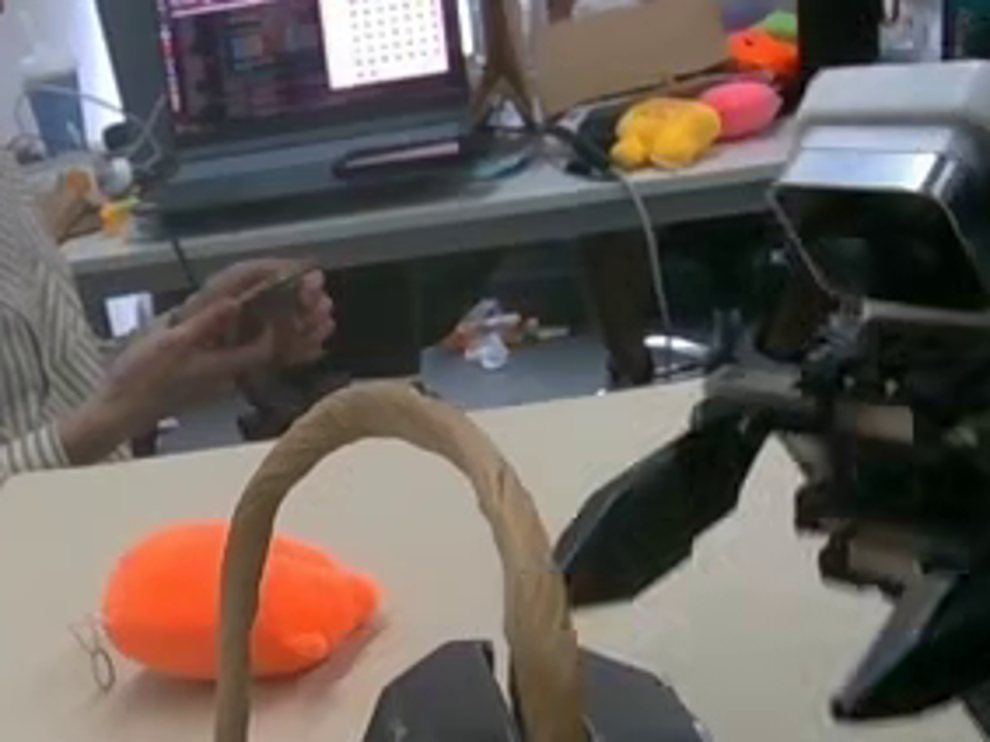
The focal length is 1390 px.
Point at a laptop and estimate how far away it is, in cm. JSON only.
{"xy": [309, 47], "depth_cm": 132.0}
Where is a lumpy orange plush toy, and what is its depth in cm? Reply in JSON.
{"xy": [162, 593], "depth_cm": 54.9}
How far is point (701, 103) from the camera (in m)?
1.191
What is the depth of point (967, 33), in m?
1.128
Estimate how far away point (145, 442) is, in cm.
100.5
